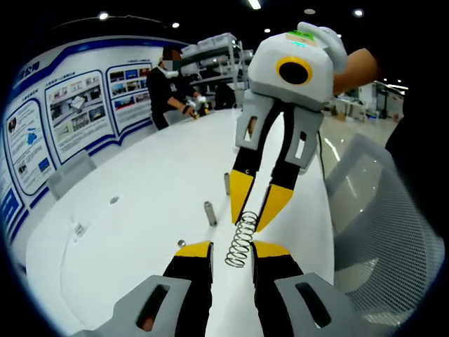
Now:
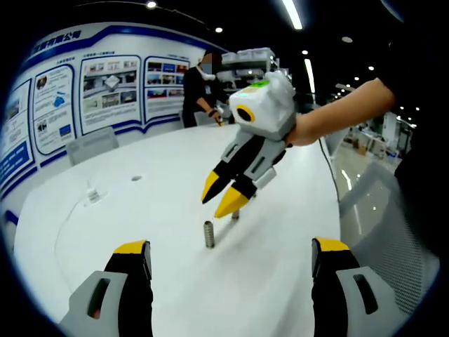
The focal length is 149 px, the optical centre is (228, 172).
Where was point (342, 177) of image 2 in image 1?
[326, 145]
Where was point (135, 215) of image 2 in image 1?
[120, 241]
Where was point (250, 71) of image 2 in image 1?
[214, 59]
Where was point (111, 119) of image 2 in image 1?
[85, 140]
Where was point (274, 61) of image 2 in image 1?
[237, 45]
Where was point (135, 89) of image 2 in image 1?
[102, 104]
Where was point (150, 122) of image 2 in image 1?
[123, 133]
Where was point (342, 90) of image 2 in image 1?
hidden
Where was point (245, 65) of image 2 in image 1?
[208, 54]
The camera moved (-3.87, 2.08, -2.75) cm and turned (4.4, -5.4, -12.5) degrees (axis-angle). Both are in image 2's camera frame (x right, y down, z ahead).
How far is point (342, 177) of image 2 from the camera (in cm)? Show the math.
In image 1: (326, 145)
Lens distortion: too large to triangulate
Depth: about 200.0 cm
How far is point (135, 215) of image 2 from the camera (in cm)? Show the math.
In image 1: (120, 241)
Lens distortion: too large to triangulate
Depth: about 28.7 cm
